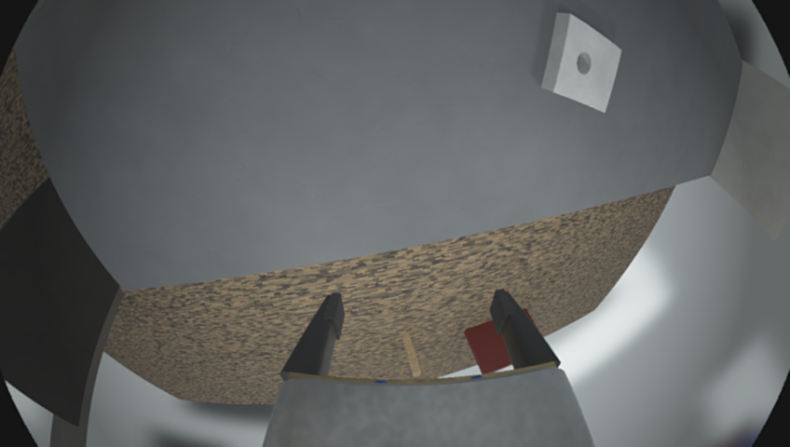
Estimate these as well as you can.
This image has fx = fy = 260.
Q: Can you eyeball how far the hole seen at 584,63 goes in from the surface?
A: About 1.7 cm.
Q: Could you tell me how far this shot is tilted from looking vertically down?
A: About 41 deg.
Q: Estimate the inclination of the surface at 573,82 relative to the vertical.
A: About 90 deg.
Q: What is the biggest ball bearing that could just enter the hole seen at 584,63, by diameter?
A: About 2.3 cm.
